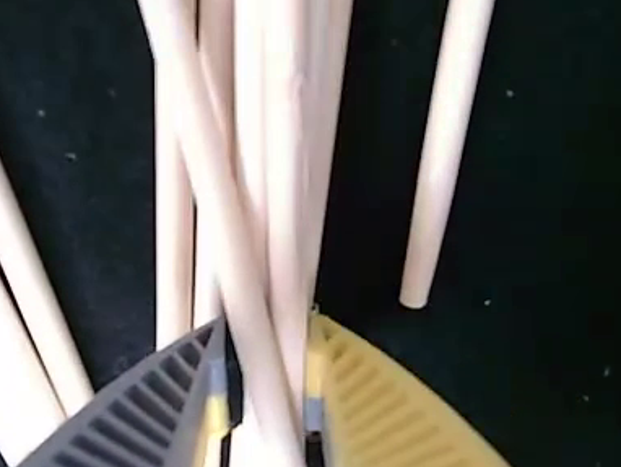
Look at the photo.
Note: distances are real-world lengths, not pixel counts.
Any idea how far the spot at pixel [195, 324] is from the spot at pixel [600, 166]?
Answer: The 3D distance between the spot at pixel [195, 324] and the spot at pixel [600, 166] comes to 69 mm.
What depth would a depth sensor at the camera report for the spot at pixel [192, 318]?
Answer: From the viewpoint of this photo, the spot at pixel [192, 318] is 127 mm away.
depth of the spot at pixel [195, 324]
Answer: The z-distance from the camera to the spot at pixel [195, 324] is 126 mm.
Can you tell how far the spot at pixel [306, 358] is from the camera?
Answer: From the viewpoint of this photo, the spot at pixel [306, 358] is 118 mm away.
